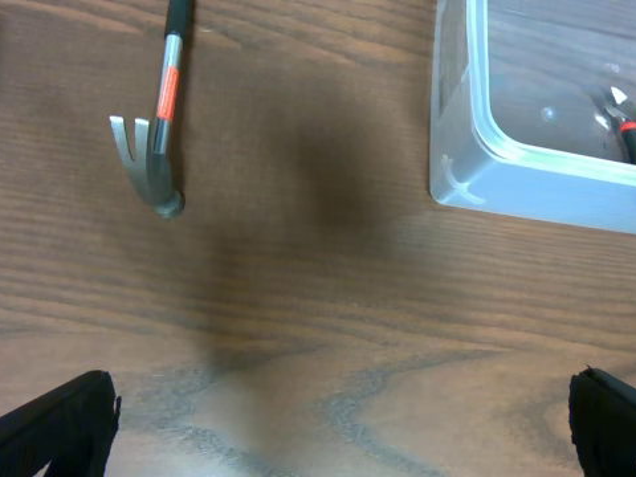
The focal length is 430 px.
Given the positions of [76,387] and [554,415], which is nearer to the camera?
[76,387]

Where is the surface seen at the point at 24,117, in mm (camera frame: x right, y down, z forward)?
(-166, -69, 259)

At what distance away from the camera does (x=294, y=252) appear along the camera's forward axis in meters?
0.251

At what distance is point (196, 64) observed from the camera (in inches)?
10.90

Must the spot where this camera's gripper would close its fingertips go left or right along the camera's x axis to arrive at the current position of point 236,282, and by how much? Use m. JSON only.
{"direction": "left", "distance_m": 0.053}

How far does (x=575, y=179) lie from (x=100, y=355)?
0.808 feet

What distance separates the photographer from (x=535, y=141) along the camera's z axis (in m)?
0.283

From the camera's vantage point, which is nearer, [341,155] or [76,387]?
[76,387]

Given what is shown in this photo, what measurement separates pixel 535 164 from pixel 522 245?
10.7 cm

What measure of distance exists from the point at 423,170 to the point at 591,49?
0.176 meters

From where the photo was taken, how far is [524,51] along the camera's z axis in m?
0.301

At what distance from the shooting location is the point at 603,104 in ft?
0.969

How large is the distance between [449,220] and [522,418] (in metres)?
0.123

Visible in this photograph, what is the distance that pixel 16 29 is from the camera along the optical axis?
10.72 inches

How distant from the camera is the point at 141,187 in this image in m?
0.226

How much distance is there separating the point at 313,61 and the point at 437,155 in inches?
4.15

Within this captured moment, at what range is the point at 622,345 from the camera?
0.252 metres

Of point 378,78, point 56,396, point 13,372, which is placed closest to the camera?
point 56,396

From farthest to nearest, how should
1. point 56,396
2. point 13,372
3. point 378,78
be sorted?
point 378,78
point 13,372
point 56,396

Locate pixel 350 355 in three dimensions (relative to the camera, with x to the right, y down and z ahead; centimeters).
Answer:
(1.9, 6.5, 23.9)

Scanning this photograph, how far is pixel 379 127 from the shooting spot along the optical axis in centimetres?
27.6

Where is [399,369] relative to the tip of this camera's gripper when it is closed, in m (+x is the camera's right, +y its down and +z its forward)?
(0.038, 0.040, 0.144)

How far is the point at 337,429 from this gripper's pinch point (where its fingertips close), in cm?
15.0

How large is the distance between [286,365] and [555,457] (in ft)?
0.534

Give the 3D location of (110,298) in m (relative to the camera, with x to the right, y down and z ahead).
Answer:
(-0.109, 0.032, 0.238)

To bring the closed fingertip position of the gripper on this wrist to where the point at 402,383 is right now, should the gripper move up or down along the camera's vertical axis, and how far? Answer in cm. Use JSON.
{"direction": "down", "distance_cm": 4.7}
